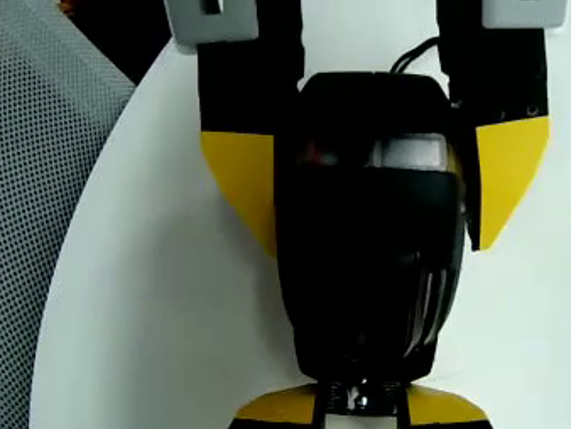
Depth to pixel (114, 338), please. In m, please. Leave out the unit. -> 0.150
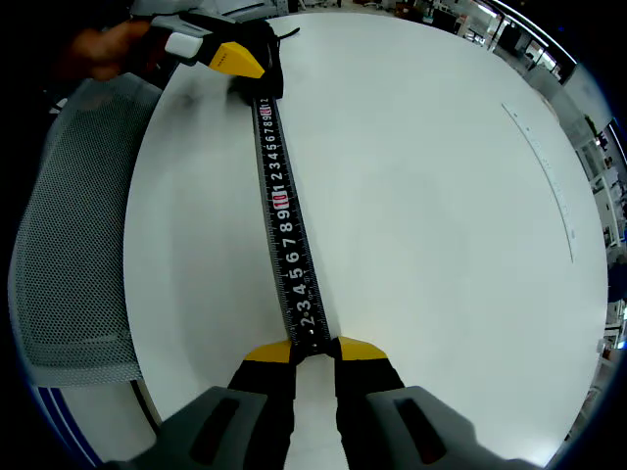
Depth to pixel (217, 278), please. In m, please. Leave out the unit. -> 0.137
